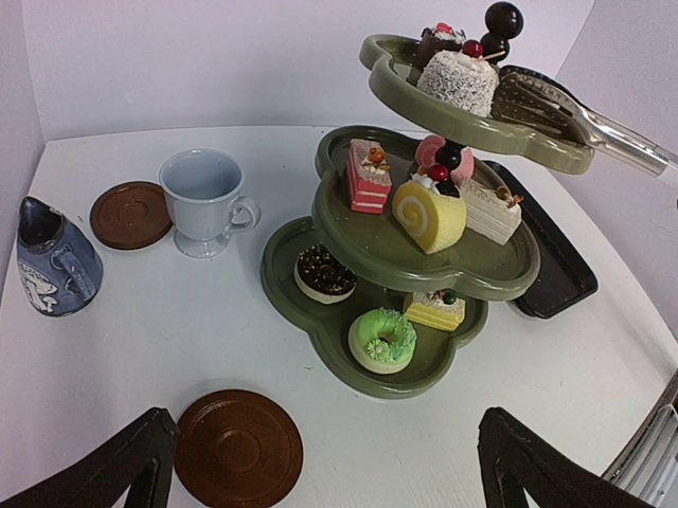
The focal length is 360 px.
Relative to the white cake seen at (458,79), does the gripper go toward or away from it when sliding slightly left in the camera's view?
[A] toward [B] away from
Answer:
[B]
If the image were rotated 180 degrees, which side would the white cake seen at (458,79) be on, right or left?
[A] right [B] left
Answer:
[B]
